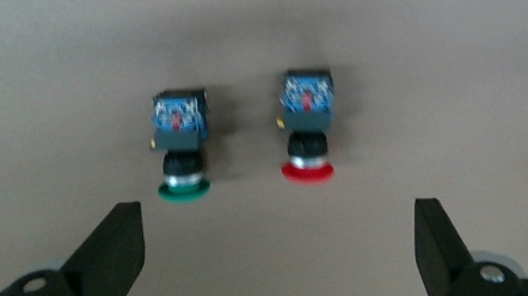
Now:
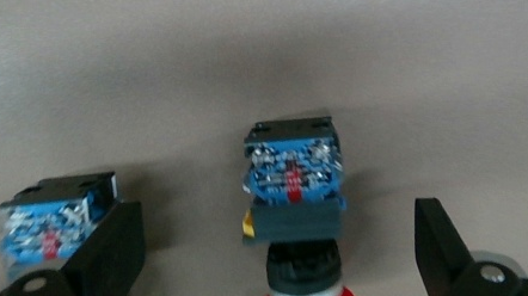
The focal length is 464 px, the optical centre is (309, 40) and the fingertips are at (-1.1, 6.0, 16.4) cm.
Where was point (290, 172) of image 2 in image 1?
[305, 95]
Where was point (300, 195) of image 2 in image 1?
[310, 108]
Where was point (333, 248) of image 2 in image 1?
[324, 138]
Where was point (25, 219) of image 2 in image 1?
[164, 106]
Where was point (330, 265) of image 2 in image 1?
[321, 145]
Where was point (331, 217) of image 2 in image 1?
[326, 121]
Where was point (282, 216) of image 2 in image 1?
[299, 118]
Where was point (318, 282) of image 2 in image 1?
[314, 152]
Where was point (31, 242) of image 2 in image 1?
[167, 119]
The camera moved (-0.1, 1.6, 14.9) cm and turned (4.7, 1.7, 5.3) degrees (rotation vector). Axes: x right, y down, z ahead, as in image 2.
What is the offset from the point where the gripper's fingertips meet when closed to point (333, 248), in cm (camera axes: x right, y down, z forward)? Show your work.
Match in image 1: (324, 138)
Lens distortion: small
Without the rotation = (324, 138) rotated by (-4.7, -1.7, -5.3) degrees = (321, 177)
Disparity in y = 177 - 248 = -71 px
Pixels from centre = 177 - 40 = 137 px
Depth = (focal length × move down - pixels from centre × move ahead) / disparity = (464 × 1.6 - 137 × 14.9) / (-71) = (742.4 - 2041.3) / (-71) = -1298.9 / (-71) = 18.3 cm
Right of the camera = (x - centre x) × depth / focal length = (333 - 309) × 18.3 / 464 = 0.9 cm
Down from the camera = (y - centre y) × depth / focal length = (248 - 40) × 18.3 / 464 = 8.2 cm
Offset = (right, down, depth) - fingertips = (0.9, 8.2, 18.3) - (-1.1, 6.0, 16.4) = (2.0, 2.2, 1.9) cm
Between the fingers? no
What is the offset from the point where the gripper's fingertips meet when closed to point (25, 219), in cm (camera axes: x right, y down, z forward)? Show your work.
Match in image 1: (164, 106)
Lens distortion: small
Without the rotation = (164, 106) rotated by (-4.7, -1.7, -5.3) degrees = (155, 160)
Disparity in x = 155 - 25 = 130 px
Pixels from centre = 155 - 309 = -154 px
Depth = (focal length × move right - pixels from centre × move ahead) / disparity = (464 × (-0.1) - (-154) × 14.9) / 130 = (-46.4 - (-2294.6)) / 130 = 2248.2 / 130 = 17.3 cm
Right of the camera ≈ -10.8 cm
Down from the camera ≈ 6.7 cm
Offset = (right, down, depth) - fingertips = (-10.8, 6.7, 17.3) - (-1.1, 6.0, 16.4) = (-9.7, 0.7, 0.9) cm
Between the fingers? no
